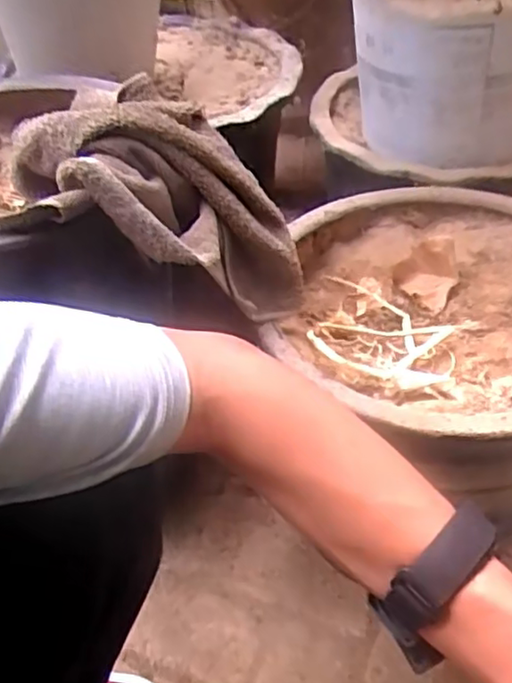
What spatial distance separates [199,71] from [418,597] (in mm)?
733

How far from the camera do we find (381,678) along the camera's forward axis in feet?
2.144

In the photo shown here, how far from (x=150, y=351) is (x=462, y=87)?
479 millimetres

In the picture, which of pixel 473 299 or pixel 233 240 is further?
pixel 473 299

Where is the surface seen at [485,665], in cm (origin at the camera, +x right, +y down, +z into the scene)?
(10.3, 14.6, 28.7)

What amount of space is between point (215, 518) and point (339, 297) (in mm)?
329

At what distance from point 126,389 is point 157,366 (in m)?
0.029

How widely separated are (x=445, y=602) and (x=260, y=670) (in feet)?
1.455

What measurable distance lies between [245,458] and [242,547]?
0.474 meters

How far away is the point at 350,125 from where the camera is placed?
0.831 meters

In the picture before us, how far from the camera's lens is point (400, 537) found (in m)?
0.309

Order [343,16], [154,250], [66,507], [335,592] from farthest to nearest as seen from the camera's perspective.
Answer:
1. [343,16]
2. [66,507]
3. [335,592]
4. [154,250]

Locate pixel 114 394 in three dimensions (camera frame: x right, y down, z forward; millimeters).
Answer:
(-62, 24, 285)

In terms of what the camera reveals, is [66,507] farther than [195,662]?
Yes

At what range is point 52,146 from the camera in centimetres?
46.9

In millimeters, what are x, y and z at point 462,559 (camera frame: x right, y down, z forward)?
(96, 102, 299)

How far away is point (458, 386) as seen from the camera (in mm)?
509

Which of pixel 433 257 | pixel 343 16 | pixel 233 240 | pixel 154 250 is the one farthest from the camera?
pixel 343 16

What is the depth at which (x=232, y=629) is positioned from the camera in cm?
69.5

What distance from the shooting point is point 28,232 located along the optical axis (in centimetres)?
44.6

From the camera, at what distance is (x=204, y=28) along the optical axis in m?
0.906

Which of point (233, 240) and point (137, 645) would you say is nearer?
point (233, 240)

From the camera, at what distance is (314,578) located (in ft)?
2.409
